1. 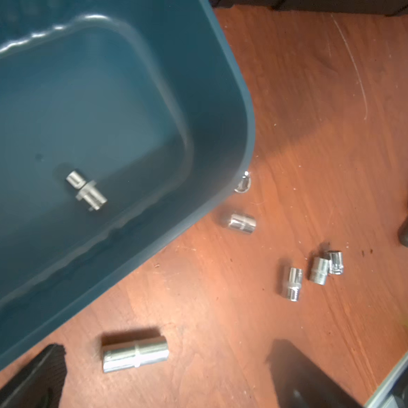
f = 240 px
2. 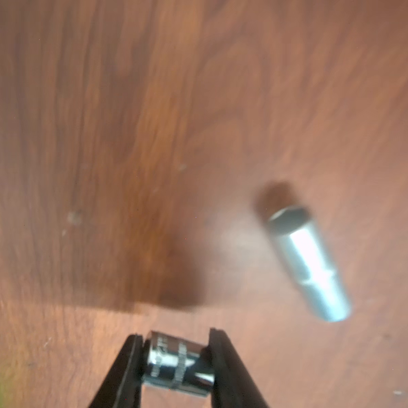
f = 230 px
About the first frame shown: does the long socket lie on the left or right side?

left

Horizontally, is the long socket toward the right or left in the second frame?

right

